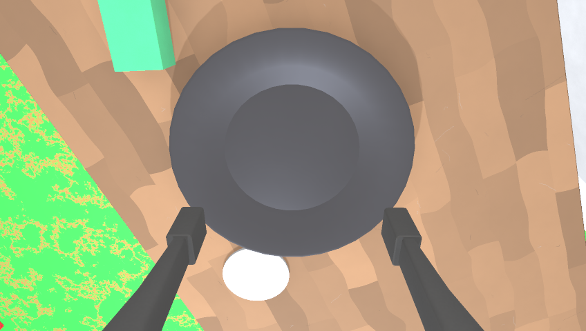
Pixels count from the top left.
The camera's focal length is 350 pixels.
Ignoring left-right and up-down, how far ahead of the fingers along the gripper's pointing direction is the block at (137,34) (millimeters)? Write numbers in words.
one hundred ninety-one millimetres
150 millimetres forward along the gripper axis — would that still leave it short of the coaster at (255,274)?
yes
What up/down adjustment of the end effector, in its own frame, centers it on the block at (137,34) (millimeters)? Write numbers in words.
sixty-eight millimetres up
Which direction and how far sideways to align the fingertips with the coaster at (255,274) (millimeters)? Write numbers in words.
fifty-two millimetres left
Quick check: fingertips to the plate at (291,142), along the approach axis, how far (millimeters)? Write numbers in words.
two hundred twenty-two millimetres
How big is the sideways gap from the hand to point (164,115), and which way (millimeters)? Write numbers in words.
one hundred forty-two millimetres left
